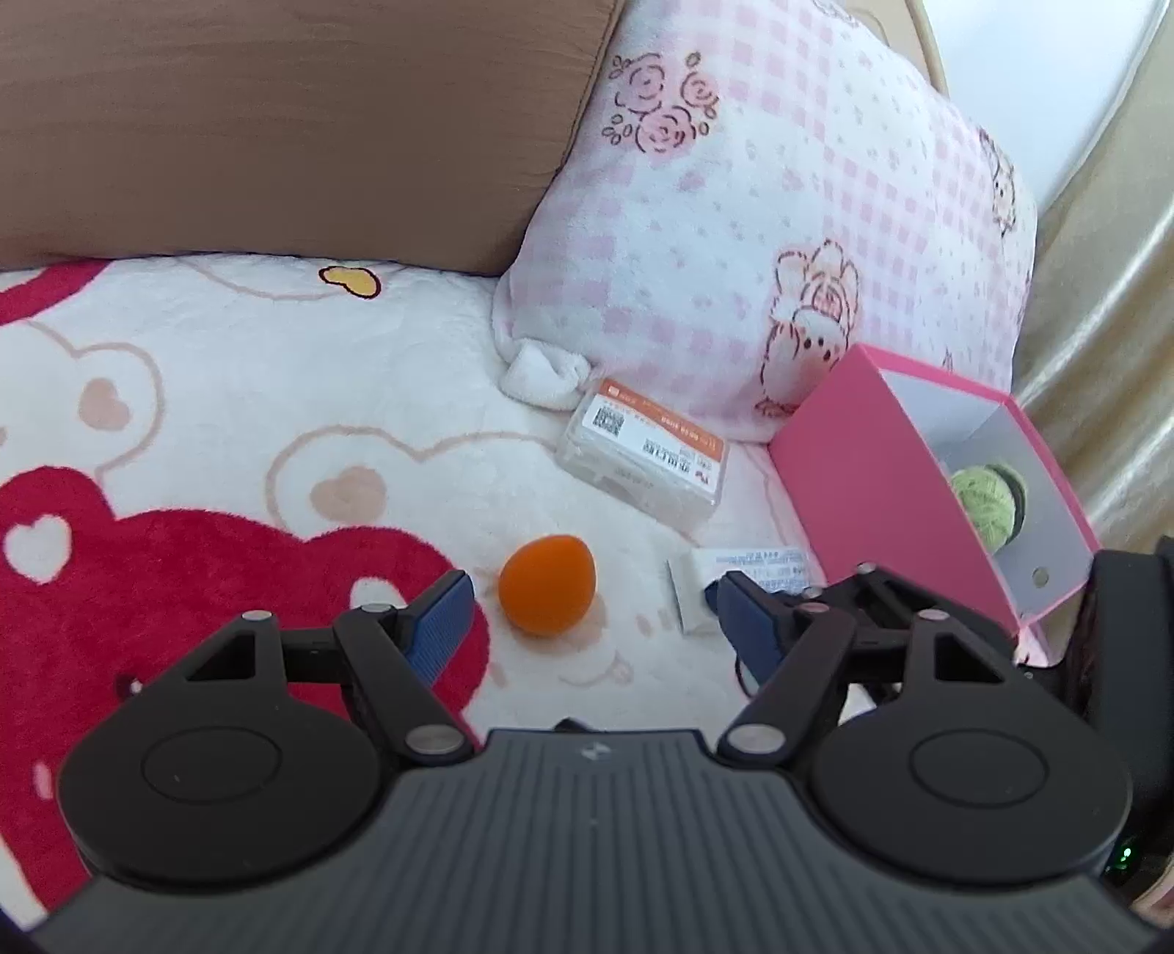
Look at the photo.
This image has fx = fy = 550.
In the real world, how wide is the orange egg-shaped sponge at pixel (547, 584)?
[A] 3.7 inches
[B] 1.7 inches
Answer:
[B] 1.7 inches
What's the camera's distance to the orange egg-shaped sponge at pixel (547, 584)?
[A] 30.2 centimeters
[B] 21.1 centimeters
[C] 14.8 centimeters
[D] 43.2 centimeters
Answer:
[B] 21.1 centimeters
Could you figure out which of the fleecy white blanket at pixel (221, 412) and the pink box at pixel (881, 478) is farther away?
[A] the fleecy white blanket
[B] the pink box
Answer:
[B] the pink box
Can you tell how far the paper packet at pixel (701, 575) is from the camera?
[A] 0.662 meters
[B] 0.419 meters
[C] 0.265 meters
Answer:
[C] 0.265 meters
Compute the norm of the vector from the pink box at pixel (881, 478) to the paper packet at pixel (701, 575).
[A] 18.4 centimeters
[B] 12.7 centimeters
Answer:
[B] 12.7 centimeters
